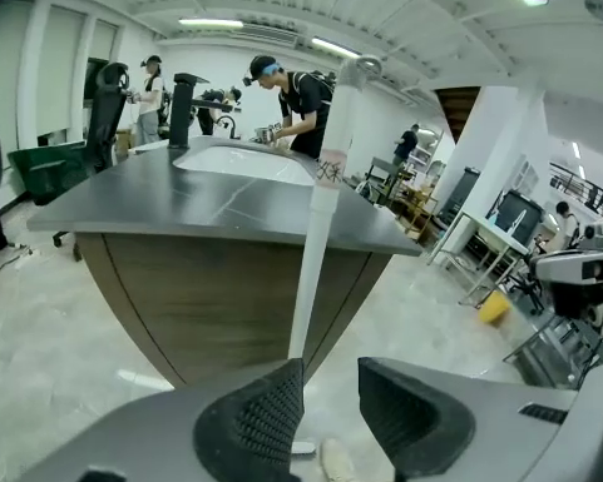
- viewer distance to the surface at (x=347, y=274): 0.30 meters.
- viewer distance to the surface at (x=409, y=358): 0.84 meters.
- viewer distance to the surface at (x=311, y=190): 0.31 meters.
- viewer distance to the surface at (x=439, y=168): 3.34 meters.
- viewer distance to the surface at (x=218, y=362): 0.38 meters.
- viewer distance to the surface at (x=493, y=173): 1.46 meters.
